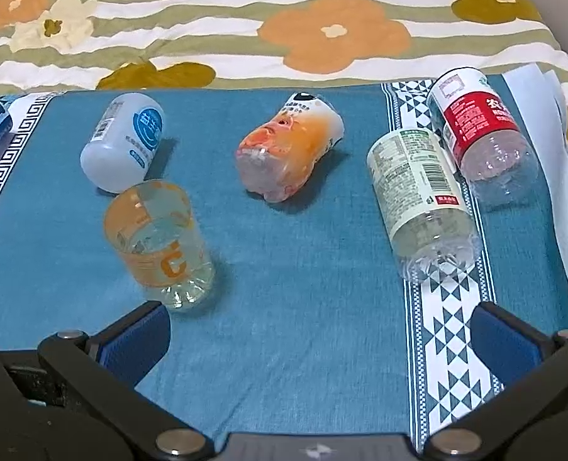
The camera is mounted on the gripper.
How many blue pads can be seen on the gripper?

Two blue pads

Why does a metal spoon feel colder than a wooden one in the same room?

Metal conducts heat away from your hand faster than wood does.

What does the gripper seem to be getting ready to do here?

It seems to be getting ready to pick up or move one of the cup-like containers.

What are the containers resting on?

They are resting on a blue cloth with patterned blue-and-white strips.

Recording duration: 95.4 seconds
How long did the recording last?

95.4 seconds

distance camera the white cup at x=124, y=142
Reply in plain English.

Looking through the camera, the white cup at x=124, y=142 is about 364 millimetres away.

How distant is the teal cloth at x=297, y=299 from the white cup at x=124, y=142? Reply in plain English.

Measured point to point, the white cup at x=124, y=142 and the teal cloth at x=297, y=299 are 187 millimetres apart.

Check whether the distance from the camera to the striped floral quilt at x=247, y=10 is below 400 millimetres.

No.

